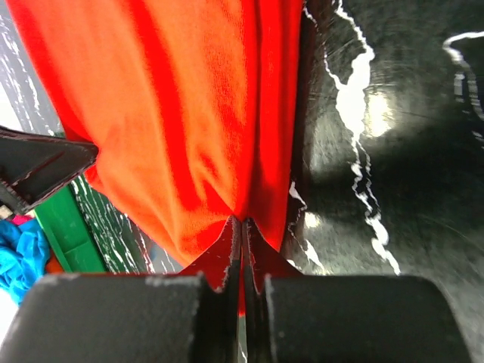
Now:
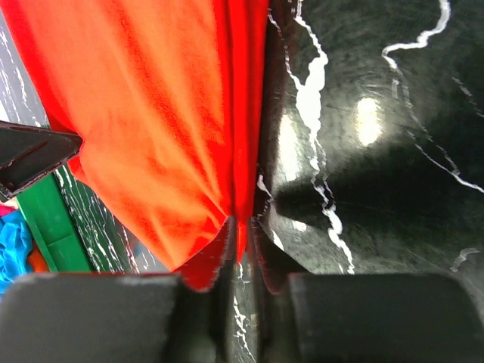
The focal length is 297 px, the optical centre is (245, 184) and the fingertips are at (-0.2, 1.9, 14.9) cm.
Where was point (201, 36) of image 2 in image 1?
[226, 28]
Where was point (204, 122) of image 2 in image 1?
[226, 122]
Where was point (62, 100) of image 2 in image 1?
[77, 109]
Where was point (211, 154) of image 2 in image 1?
[232, 157]
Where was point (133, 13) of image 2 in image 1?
[151, 5]
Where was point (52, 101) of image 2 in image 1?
[67, 111]
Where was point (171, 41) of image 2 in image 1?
[193, 33]
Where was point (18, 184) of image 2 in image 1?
[36, 197]
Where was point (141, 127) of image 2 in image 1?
[158, 130]
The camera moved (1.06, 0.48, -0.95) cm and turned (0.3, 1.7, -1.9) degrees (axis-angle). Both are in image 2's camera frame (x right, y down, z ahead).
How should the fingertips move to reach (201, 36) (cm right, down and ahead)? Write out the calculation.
Same point in image 1: (226, 28)
Lens distortion: small
Corrected for the turn = (226, 28) rotated by (-0.3, -1.7, 1.9) degrees = (222, 29)
Parallax in x = 222 - 201 = 21 px
Pixels from centre = 222 - 245 = -23 px
Depth = (focal length · move right - pixels from centre · move ahead) / parallax = (297 · 1.06 - (-23) · (-0.95)) / 21 = (314.82 - 21.85) / 21 = 292.97 / 21 = 14.0 cm
Right of the camera = (x - centre x) · depth / focal length = (201 - 245) · 14.0 / 297 = -2.1 cm
Down from the camera = (y - centre y) · depth / focal length = (36 - 184) · 14.0 / 297 = -7.0 cm
Offset = (right, down, depth) - fingertips = (-2.1, -7.0, 14.0) - (-0.2, 1.9, 14.9) = (-1.9, -8.9, -0.9) cm
Would the fingertips close on that exact spot? no
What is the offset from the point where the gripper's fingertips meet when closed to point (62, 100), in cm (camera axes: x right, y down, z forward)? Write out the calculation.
Same point in image 1: (77, 109)
Lens distortion: small
Corrected for the turn = (77, 109) rotated by (-0.3, -1.7, 1.9) degrees = (68, 104)
Parallax in x = 68 - 62 = 6 px, too small to triangulate
Estimated depth ≈ 26.0 cm
Right of the camera ≈ -16.2 cm
Down from the camera ≈ -7.4 cm
Offset = (right, down, depth) - fingertips = (-16.2, -7.4, 26.0) - (-0.2, 1.9, 14.9) = (-16.0, -9.3, 11.1) cm
Would the fingertips close on that exact spot? no
